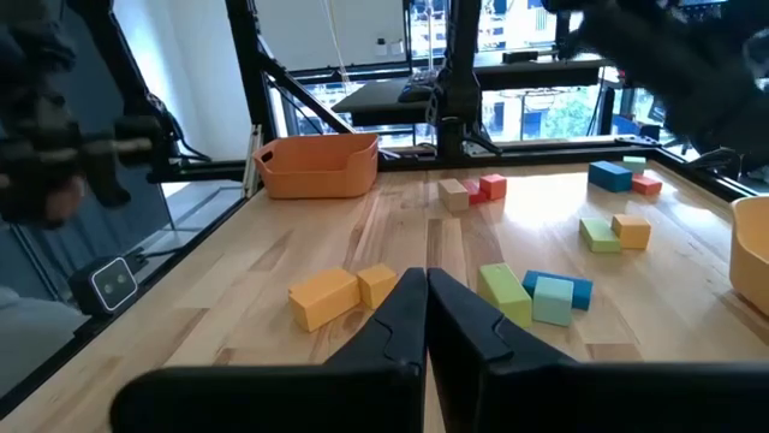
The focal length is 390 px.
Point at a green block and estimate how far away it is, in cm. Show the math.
Position in the image: (500, 289)
Edge pixels: (480, 267), (531, 318)
Apparent size = √((531 - 480)² + (318 - 267)²) = 72 px
Physical size ≈ 6.4 cm
Distance = focal length · physical size / apparent size = 390 · 6.4 / 72 = 34.7 cm
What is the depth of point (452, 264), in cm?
43.9
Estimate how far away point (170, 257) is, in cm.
49.6
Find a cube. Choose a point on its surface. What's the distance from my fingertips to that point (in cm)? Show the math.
Where the fingertips would meet: at (429, 284), depth ≈ 10.9 cm
Cube: at (554, 292), depth ≈ 33.0 cm
Forward = object depth - fingertip depth = 33.0 - 10.9 = 22.1 cm
Right of the fingertips ≈ 12.7 cm
Down from the fingertips ≈ 4.5 cm
Total distance = √(forward² + right² + down²) = √(22.1² + 12.7² + 4.5²) = 25.9 cm
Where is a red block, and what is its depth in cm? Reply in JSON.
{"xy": [493, 182], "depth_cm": 58.2}
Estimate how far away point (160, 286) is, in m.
0.440
